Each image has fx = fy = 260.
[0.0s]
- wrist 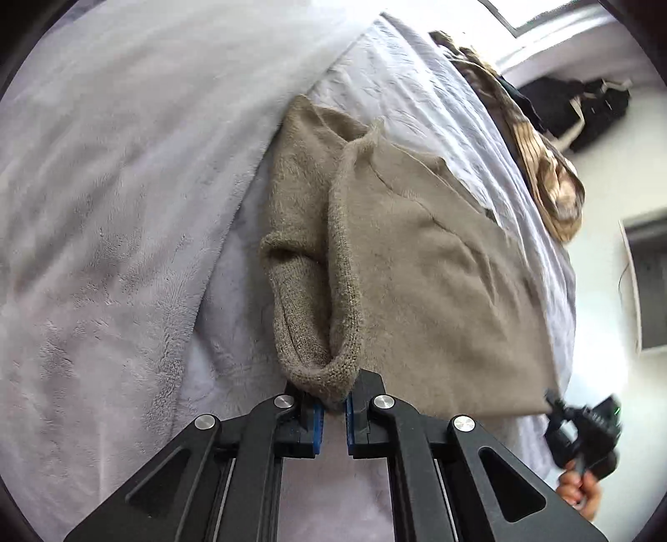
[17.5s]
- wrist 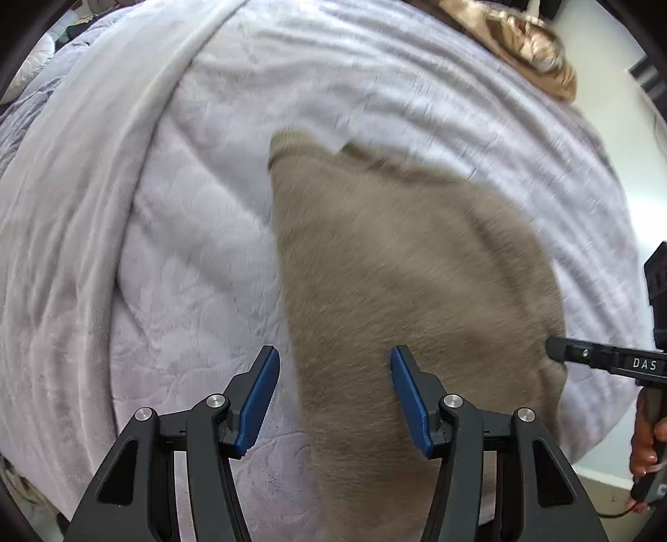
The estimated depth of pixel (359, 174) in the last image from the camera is 18 centimetres.
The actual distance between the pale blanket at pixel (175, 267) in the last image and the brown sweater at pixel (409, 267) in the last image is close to 16 centimetres.
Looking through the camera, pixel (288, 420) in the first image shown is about 8 centimetres away.
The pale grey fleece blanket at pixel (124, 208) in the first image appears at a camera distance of 12 centimetres.
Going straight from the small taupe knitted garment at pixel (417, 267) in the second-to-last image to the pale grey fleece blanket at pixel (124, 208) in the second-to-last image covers 24 centimetres.
